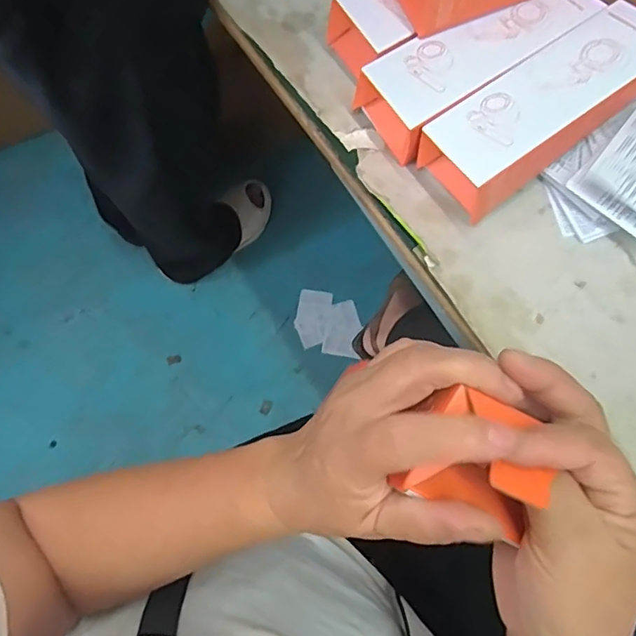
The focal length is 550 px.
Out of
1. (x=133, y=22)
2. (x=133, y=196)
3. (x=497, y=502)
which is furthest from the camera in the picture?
(x=133, y=196)

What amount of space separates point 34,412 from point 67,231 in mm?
421

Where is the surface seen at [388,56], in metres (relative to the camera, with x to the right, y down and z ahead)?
(0.051, -0.190, 0.392)

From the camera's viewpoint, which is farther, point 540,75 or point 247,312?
point 247,312

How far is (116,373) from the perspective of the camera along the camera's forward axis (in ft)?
3.882

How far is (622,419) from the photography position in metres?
0.369

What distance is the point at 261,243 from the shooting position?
1221 mm

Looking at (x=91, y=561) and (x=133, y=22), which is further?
(x=133, y=22)

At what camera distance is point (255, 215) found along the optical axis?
1226mm

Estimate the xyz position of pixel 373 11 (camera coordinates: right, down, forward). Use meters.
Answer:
(0.042, -0.232, 0.409)

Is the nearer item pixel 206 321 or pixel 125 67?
pixel 125 67

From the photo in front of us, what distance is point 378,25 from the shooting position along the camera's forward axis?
40.8 cm

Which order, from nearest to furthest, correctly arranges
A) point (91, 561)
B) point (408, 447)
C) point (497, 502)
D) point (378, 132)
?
1. point (408, 447)
2. point (497, 502)
3. point (91, 561)
4. point (378, 132)

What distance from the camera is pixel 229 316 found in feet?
3.945

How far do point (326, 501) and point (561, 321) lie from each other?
0.236 meters

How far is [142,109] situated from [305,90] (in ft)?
0.710

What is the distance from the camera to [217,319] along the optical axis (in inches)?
47.38

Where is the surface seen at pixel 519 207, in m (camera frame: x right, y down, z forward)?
(0.154, -0.085, 0.417)

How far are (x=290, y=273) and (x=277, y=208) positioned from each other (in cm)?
15.3

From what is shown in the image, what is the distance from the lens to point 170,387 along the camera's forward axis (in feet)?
3.851

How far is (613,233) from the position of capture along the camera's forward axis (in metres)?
0.407

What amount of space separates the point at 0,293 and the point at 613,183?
1.262 metres

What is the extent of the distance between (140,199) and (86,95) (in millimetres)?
226
